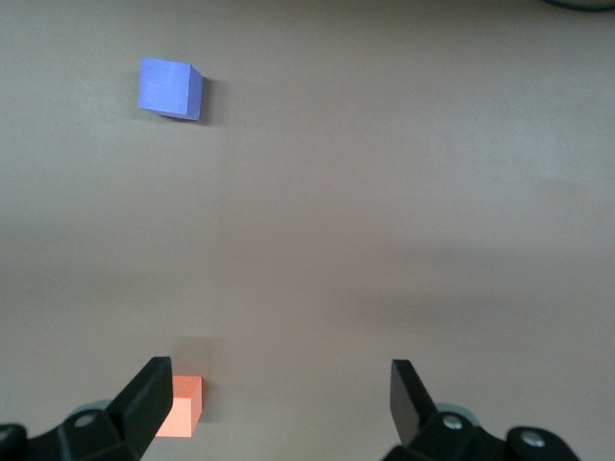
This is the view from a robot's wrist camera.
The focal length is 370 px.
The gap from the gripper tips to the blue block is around 407mm.
